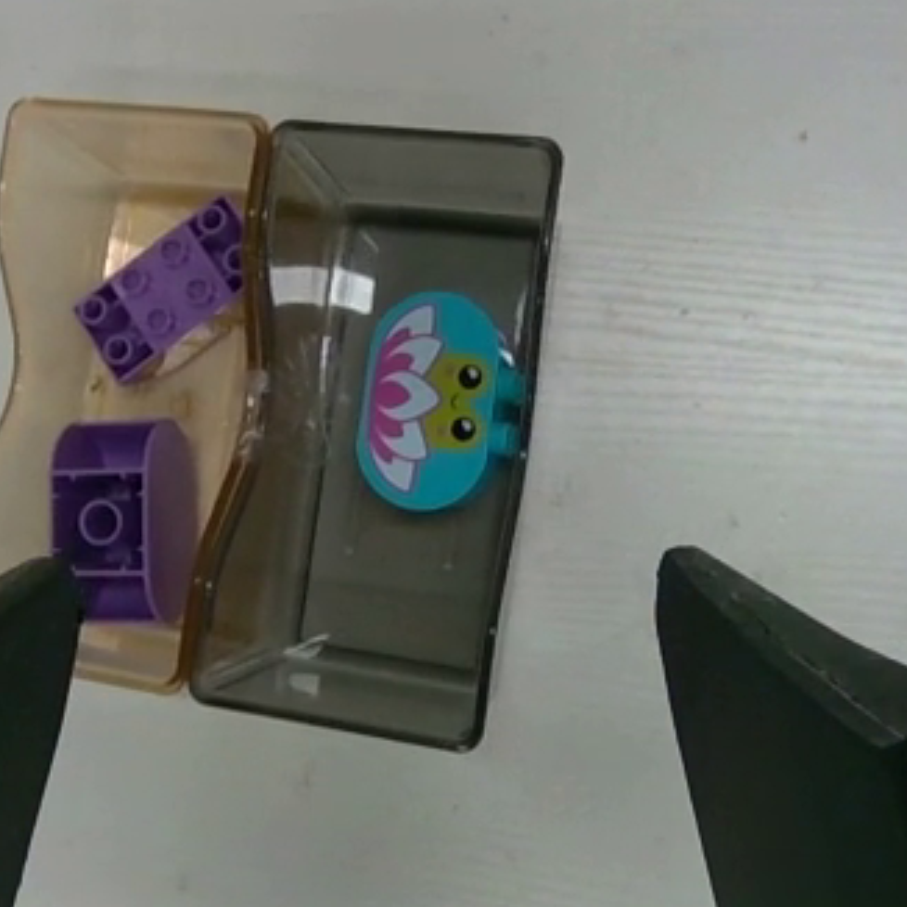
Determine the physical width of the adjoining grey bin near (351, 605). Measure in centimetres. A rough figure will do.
8 centimetres
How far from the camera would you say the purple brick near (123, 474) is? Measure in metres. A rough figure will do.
0.32 metres
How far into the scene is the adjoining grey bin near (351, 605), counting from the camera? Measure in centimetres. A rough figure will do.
35 centimetres
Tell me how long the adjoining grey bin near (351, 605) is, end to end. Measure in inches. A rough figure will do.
7 inches
